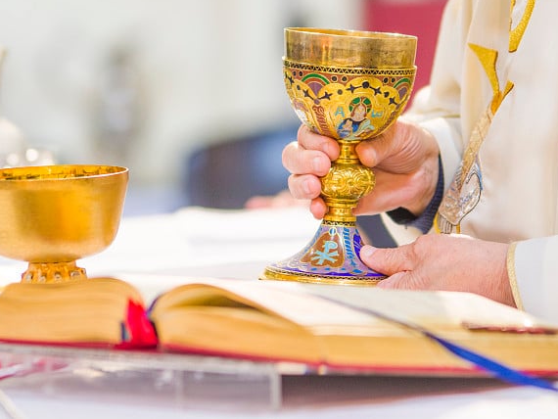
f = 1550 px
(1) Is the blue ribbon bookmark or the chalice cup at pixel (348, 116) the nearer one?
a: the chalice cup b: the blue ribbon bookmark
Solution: b
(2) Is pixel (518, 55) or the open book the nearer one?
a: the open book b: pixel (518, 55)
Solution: a
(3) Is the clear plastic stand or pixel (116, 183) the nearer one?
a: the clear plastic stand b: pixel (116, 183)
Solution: a
